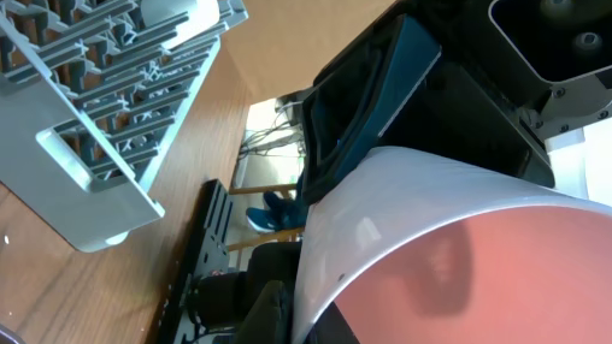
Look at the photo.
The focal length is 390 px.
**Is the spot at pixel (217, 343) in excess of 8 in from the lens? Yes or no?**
Yes

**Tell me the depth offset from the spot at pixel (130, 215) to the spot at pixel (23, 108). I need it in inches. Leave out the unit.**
-3

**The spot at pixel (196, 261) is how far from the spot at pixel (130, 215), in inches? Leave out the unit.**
7

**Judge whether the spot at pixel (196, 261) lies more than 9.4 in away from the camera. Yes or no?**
Yes

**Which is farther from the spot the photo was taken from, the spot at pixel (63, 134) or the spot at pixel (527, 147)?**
spot at pixel (63, 134)

